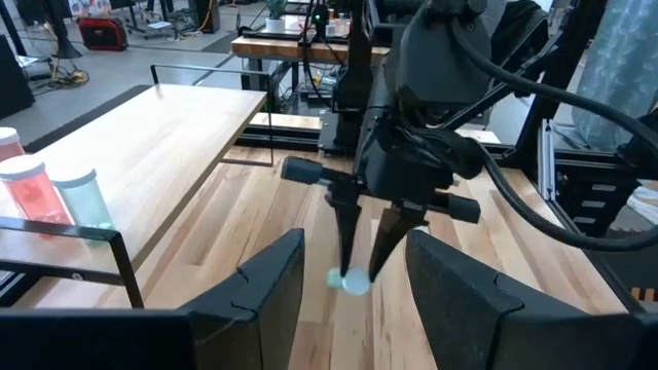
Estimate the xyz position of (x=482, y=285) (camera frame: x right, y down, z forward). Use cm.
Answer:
(3.1, 2.0, 6.9)

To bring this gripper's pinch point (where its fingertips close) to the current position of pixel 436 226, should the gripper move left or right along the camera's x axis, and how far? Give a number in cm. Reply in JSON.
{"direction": "right", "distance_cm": 15.6}

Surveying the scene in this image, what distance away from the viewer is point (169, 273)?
0.421 m

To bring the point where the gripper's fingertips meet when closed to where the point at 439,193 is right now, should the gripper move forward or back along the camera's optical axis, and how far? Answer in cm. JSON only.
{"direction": "forward", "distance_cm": 19.9}

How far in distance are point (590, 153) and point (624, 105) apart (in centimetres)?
229.0

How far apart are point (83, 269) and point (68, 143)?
0.229 meters

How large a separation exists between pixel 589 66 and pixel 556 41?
2.807 meters

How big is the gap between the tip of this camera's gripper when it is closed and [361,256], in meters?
0.364

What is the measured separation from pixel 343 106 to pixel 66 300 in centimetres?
50.6

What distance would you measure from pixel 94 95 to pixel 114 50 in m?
1.427

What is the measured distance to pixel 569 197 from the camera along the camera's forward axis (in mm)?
697

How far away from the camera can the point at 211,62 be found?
3.840 meters

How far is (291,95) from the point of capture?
8.183 ft

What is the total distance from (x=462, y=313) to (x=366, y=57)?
570mm

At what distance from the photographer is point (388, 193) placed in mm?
260

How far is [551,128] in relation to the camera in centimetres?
62.2

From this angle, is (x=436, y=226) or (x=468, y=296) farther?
(x=436, y=226)

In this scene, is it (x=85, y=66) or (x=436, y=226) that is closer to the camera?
(x=436, y=226)

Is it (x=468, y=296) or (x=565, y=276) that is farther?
(x=565, y=276)

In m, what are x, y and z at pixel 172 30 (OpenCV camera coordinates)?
(-2.171, -2.145, 4.506)

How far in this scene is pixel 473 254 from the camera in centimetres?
47.7

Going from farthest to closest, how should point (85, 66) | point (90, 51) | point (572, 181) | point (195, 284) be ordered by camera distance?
point (90, 51) → point (85, 66) → point (572, 181) → point (195, 284)

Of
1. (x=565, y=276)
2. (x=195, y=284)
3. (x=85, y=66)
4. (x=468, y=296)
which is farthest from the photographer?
(x=85, y=66)

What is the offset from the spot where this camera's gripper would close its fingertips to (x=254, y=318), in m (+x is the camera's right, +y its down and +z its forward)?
(-0.023, 0.003, -0.054)

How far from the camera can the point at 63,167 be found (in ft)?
0.801

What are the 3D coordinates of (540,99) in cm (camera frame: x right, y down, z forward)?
(38.5, -16.2, 60.8)

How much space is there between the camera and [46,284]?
39.7cm
